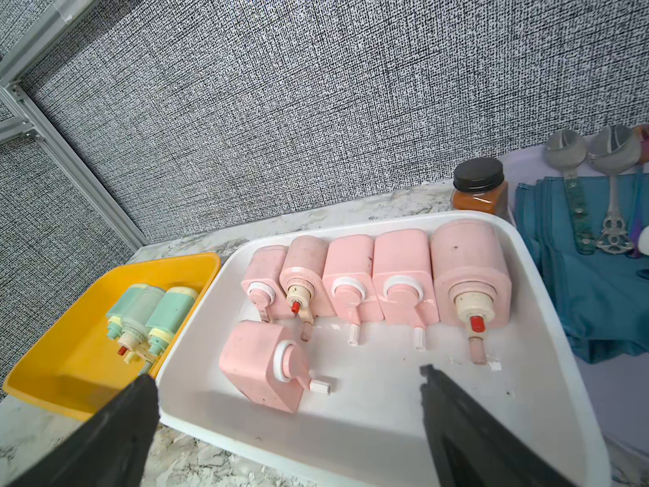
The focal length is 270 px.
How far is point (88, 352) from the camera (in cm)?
53.7
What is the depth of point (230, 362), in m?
0.269
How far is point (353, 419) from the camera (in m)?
0.257
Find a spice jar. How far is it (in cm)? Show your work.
Location: (480, 193)
Edges: (480, 211), (483, 157)
Span in the image = √((483 - 480)² + (211 - 157)²) = 54 px
Real span ≈ 5.4 cm
Distance = focal length · real span / span in the image = 270 · 5.4 / 54 = 27.0 cm
